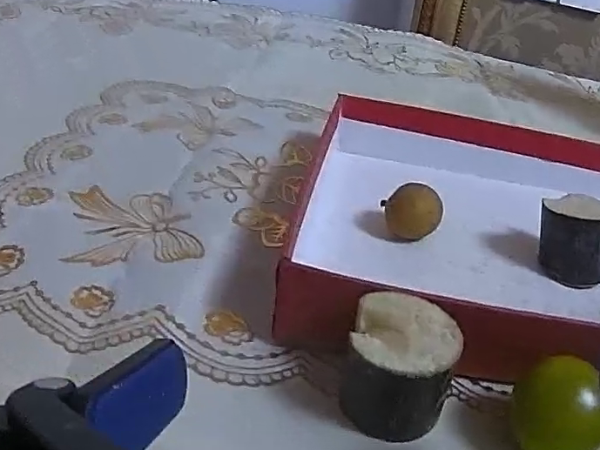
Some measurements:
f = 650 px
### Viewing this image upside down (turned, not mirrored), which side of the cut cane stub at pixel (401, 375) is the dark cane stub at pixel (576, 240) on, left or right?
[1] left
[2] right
[1] left

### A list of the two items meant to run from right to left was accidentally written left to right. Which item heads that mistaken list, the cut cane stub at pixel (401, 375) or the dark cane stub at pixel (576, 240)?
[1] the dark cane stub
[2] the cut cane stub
[2] the cut cane stub

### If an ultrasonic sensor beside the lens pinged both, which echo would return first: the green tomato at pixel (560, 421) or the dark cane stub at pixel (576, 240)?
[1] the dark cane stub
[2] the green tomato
[2] the green tomato

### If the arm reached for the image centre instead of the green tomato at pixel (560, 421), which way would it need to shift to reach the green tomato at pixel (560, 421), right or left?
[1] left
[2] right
[2] right

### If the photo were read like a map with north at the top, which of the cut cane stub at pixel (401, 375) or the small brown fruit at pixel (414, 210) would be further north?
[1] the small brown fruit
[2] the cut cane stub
[1] the small brown fruit

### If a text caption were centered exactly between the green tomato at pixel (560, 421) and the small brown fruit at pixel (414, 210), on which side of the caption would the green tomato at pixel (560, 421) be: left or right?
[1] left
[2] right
[2] right

